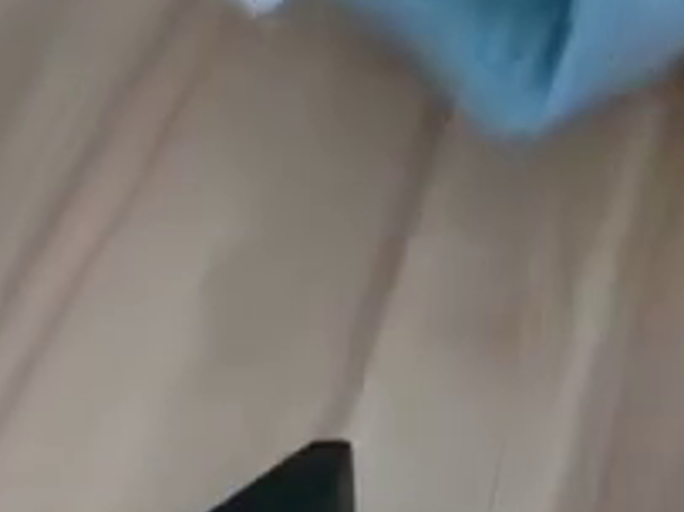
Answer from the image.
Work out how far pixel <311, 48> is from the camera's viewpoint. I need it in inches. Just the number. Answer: 11.6
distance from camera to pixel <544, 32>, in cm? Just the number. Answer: 23.4
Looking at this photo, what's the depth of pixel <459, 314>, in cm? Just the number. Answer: 25.7
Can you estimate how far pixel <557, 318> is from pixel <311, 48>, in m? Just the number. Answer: 0.099
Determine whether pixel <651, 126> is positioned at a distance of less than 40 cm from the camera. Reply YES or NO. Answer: YES
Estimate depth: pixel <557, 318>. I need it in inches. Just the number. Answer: 10.1
